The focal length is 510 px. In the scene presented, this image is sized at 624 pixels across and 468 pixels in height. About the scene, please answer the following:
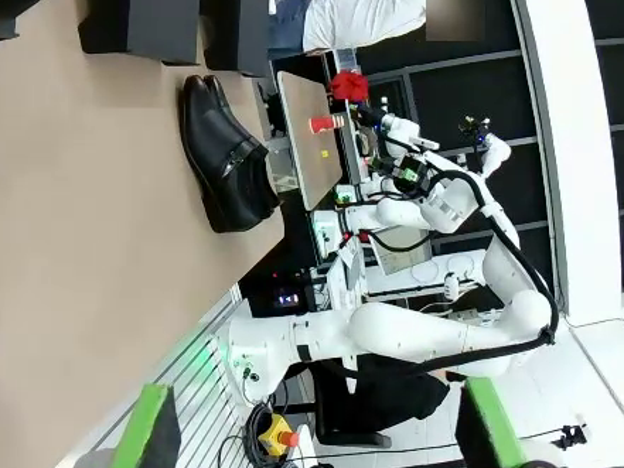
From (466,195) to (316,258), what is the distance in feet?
3.067

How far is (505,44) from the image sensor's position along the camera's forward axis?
379.9 centimetres

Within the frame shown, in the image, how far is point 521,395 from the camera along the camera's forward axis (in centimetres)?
323.3

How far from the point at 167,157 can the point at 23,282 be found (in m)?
0.362

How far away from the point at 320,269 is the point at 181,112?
5.168 ft

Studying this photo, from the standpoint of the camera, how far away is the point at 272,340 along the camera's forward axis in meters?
1.113

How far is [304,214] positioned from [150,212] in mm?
1432

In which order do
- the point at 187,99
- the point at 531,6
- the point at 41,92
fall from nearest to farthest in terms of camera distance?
the point at 41,92 → the point at 187,99 → the point at 531,6

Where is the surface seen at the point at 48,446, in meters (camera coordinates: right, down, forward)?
(-0.239, 0.190, 0.395)

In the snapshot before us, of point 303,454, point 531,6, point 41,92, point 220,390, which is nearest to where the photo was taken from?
point 41,92

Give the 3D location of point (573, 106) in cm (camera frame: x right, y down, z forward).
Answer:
(202.5, -100.4, 355.5)

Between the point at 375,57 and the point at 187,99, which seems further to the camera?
the point at 375,57

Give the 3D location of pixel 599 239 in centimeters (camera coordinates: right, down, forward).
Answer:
(233.2, 3.1, 373.0)

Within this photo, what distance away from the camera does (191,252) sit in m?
0.765

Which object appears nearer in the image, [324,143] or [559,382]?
[324,143]

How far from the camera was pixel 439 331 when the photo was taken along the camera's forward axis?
42.20 inches

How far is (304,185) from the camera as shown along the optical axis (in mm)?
2094

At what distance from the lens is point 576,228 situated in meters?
3.761

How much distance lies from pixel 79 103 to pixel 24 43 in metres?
0.107

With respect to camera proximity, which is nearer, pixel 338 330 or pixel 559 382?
pixel 338 330

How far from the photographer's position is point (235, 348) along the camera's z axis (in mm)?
1115

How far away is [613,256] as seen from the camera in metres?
3.722

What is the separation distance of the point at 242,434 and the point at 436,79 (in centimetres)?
360.5
